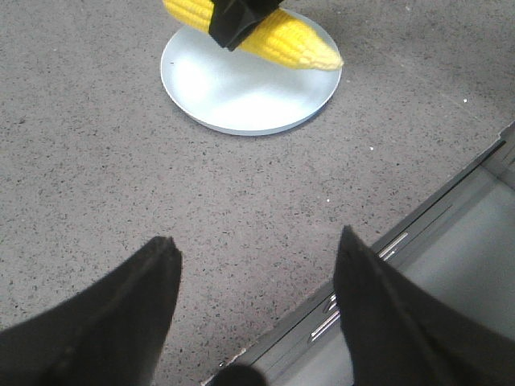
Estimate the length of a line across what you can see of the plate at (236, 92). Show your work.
Physical size ≈ 16.3 cm
Opposite edges: (161, 66), (317, 110)
Size in the image = √((317 − 161)² + (110 − 66)²) = 162 px
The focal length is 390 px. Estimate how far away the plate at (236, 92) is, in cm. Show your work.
Distance = focal length × physical size / size in the image = 390 × 16.3 / 162 = 39.2 cm
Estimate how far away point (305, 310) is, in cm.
30.5
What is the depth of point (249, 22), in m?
0.323
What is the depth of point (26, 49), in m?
0.445
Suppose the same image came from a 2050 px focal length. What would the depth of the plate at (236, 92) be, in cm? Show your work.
Distance = focal length × physical size / size in the image = 2050 × 16.3 / 162 = 206.3 cm
